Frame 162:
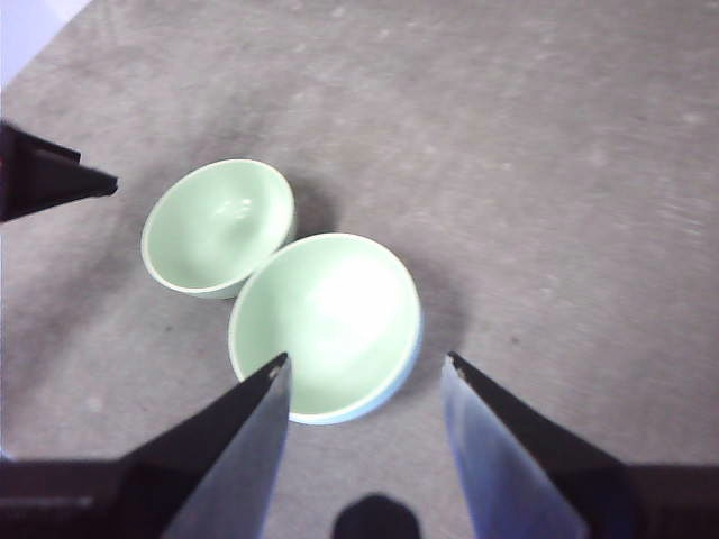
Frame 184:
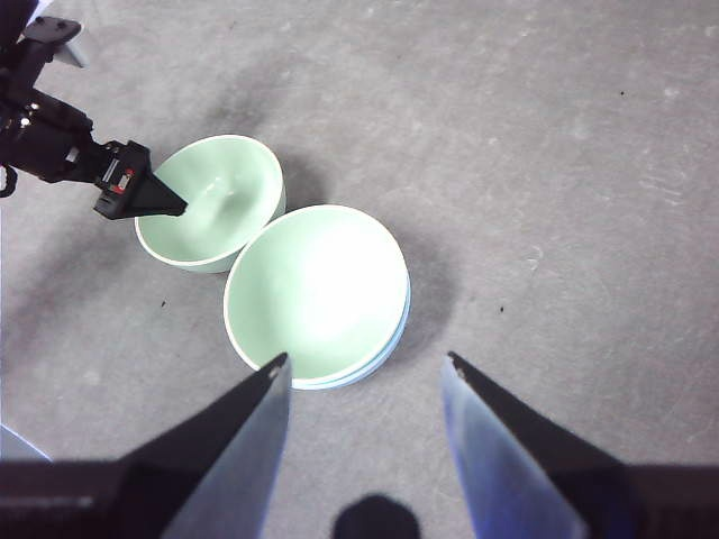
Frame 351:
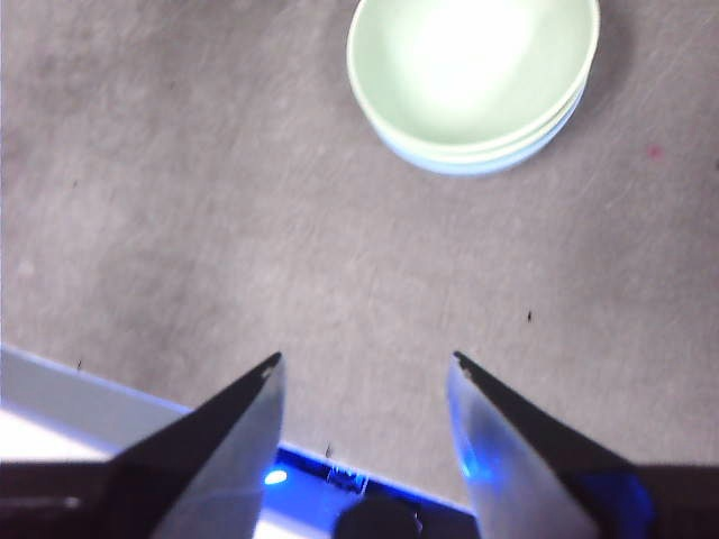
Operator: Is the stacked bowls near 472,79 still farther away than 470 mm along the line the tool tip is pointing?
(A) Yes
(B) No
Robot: B
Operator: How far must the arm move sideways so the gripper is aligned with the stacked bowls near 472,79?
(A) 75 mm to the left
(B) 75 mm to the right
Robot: B
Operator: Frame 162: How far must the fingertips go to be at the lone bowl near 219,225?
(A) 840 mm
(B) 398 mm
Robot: B
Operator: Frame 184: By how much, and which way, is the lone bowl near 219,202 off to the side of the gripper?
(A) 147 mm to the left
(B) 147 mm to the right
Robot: A
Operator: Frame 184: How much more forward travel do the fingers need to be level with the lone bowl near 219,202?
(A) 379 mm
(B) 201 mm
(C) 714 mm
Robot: A
